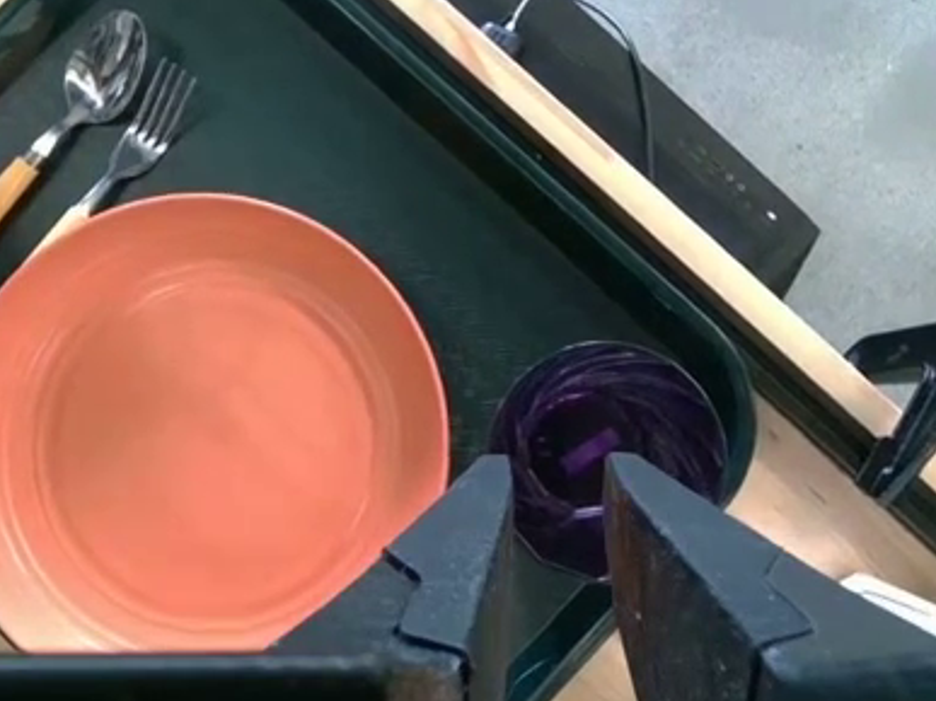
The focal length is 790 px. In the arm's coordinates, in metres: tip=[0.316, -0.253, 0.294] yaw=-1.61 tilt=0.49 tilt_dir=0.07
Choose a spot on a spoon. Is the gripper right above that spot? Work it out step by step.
Spoon: at (20, 182)
Going straight down, the gripper lands at: (546, 461)
Error right in the image ≈ -0.280 m
Error up in the image ≈ 0.145 m
Image right, in the arm's axes = (cos(yaw), sin(yaw)) = (cos(-1.61), sin(-1.61)) = (-0.039, -0.999)
Image up, in the arm's axes = (-sin(yaw), cos(yaw)) = (0.999, -0.039)
Move = error right × image right + error up × image up = -0.280 × (-0.039, -0.999) + 0.145 × (0.999, -0.039) = (0.156, 0.274) m
New position = tip + move = (0.316, -0.253) + (0.156, 0.274) = (0.472, 0.021) m
Length of the move = √(0.156² + 0.274²) = 0.315 m
Lined up (within 0.02 m)? 0.315 ≥ 0.02, so no
